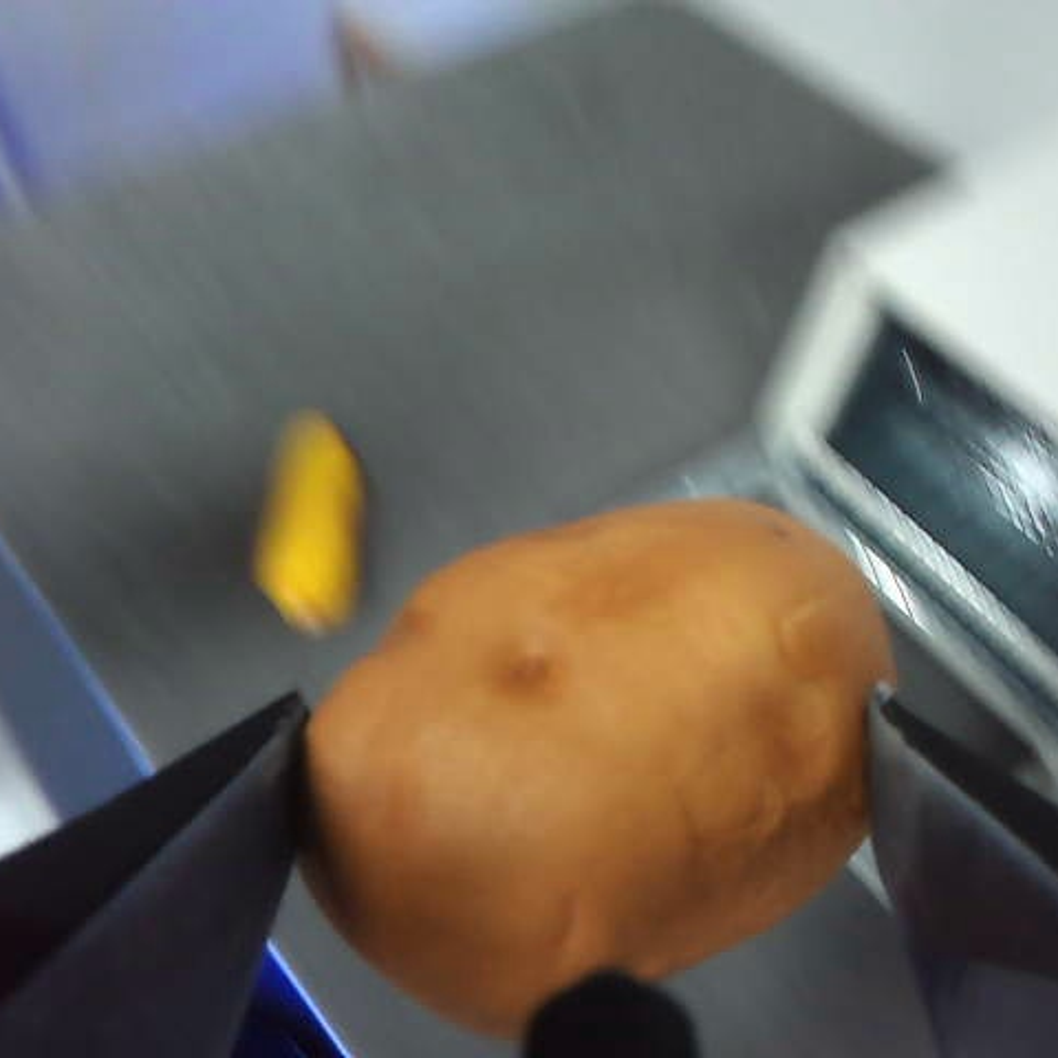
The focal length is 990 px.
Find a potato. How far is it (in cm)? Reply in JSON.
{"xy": [587, 765], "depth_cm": 10.3}
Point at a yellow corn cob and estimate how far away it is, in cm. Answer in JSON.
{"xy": [307, 541], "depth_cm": 56.4}
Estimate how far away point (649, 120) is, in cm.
85.5
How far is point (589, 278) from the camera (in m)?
0.744
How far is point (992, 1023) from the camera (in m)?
0.098
